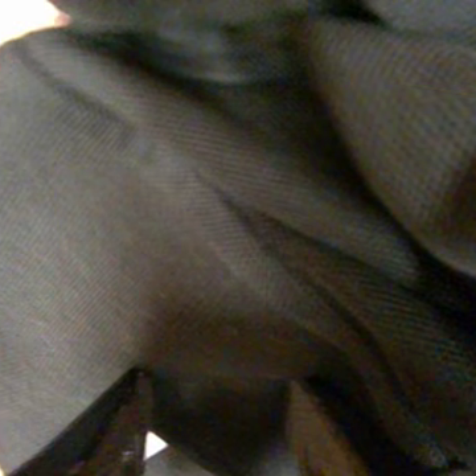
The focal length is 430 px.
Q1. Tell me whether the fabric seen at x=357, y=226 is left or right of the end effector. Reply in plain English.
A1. Relative to my fingers, the fabric seen at x=357, y=226 is on my right.

